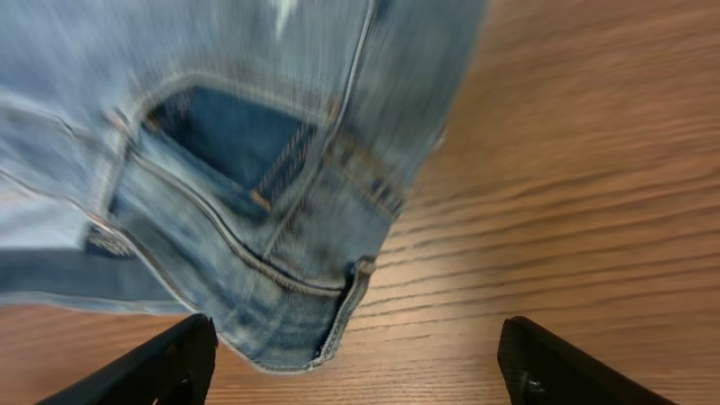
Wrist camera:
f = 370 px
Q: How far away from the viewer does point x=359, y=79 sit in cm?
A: About 15.9 centimetres.
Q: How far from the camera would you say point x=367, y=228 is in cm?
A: About 18.6 centimetres.
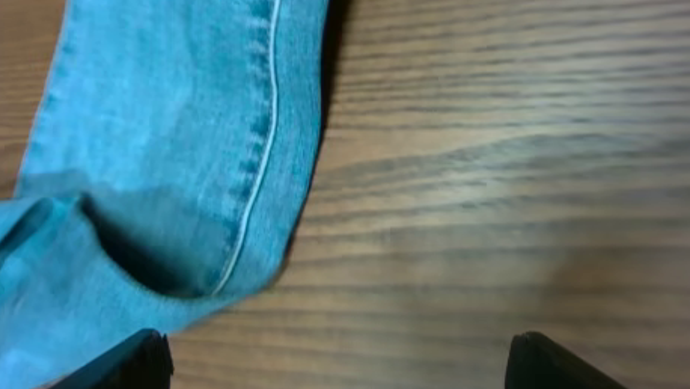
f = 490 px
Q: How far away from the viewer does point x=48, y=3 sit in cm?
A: About 25.1 centimetres.
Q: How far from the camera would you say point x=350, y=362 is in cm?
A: About 18.4 centimetres.
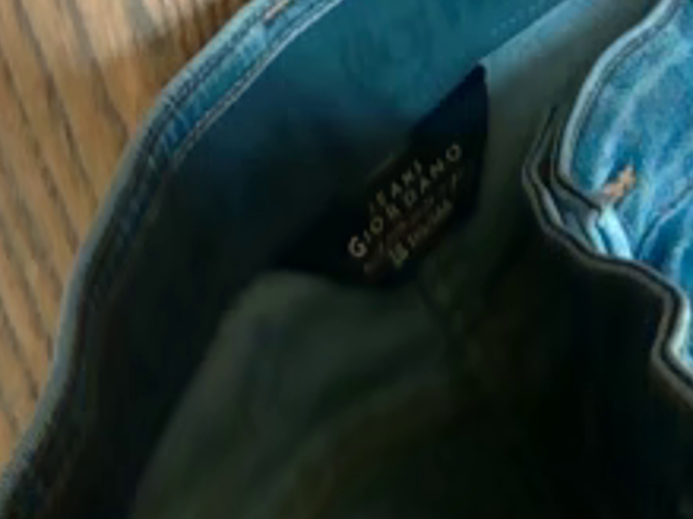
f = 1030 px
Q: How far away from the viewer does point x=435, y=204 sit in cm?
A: About 21.5 centimetres.
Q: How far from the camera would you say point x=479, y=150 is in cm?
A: About 21.6 centimetres.
